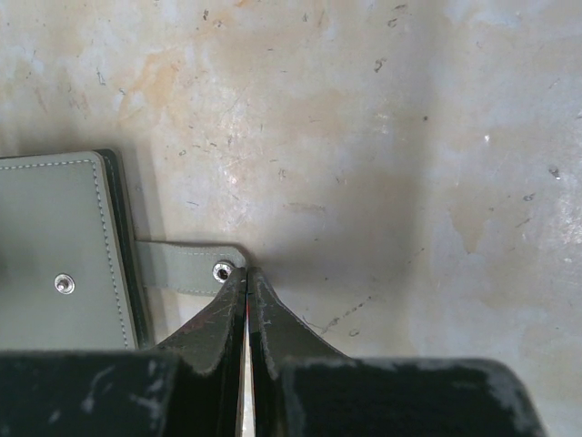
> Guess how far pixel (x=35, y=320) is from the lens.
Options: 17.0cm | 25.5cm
17.0cm
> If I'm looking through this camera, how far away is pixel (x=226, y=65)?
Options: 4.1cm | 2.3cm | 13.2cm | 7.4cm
13.2cm
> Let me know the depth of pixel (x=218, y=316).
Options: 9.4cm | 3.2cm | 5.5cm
9.4cm
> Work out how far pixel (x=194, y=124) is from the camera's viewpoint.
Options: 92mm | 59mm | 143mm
143mm
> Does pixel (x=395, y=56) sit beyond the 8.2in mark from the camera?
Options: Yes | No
No
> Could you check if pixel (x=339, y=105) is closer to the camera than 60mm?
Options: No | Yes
No
